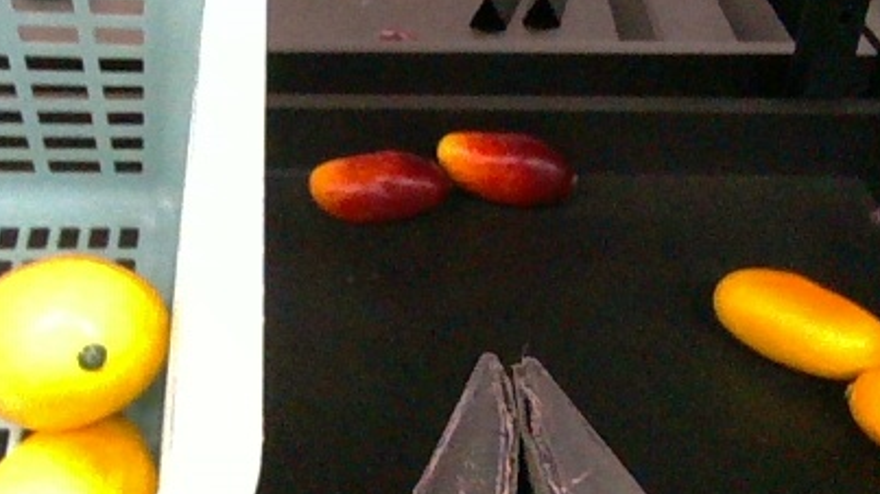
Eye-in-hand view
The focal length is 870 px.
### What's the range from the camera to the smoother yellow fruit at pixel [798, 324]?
Depth: 59.7 cm.

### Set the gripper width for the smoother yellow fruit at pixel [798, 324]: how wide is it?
Probably around 6.1 cm.

